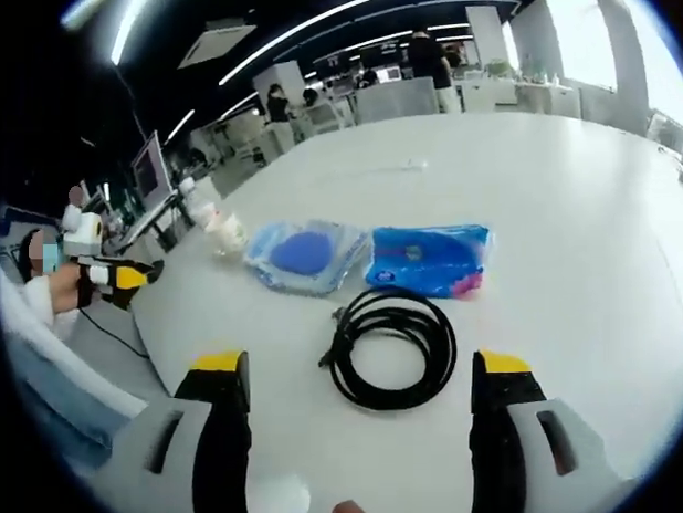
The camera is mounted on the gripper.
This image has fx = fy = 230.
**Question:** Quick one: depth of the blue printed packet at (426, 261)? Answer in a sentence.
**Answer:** From the lens, the blue printed packet at (426, 261) is about 247 mm away.

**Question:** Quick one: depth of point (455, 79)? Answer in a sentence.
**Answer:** From the lens, point (455, 79) is about 2042 mm away.

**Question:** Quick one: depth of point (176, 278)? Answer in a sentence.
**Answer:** From the lens, point (176, 278) is about 480 mm away.

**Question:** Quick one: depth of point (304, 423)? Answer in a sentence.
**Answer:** From the lens, point (304, 423) is about 167 mm away.

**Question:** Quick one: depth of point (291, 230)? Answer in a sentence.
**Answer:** From the lens, point (291, 230) is about 393 mm away.

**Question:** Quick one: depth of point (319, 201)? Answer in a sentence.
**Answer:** From the lens, point (319, 201) is about 477 mm away.

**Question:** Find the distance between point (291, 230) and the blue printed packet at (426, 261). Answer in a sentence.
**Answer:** The real-world distance between point (291, 230) and the blue printed packet at (426, 261) is approximately 237 mm.

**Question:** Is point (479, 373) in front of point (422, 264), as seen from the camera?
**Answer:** Yes.

